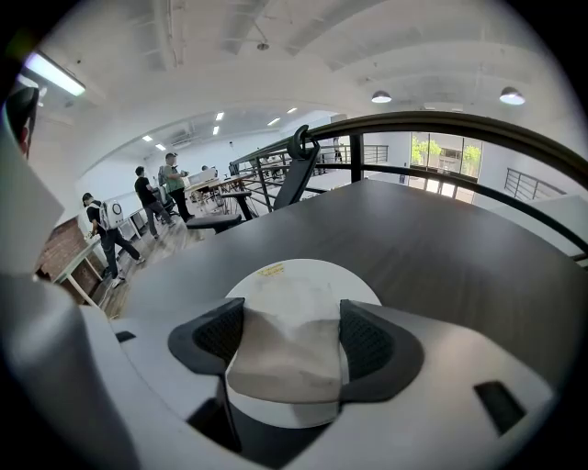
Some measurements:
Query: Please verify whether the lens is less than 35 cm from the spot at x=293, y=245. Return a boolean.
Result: true
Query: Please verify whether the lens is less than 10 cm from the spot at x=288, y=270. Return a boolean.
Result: false
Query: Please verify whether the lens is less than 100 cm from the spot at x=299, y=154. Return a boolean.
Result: true
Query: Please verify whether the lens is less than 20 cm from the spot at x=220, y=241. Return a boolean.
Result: false
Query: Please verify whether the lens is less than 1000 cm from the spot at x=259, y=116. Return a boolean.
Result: true
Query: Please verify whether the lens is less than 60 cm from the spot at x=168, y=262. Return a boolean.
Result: true
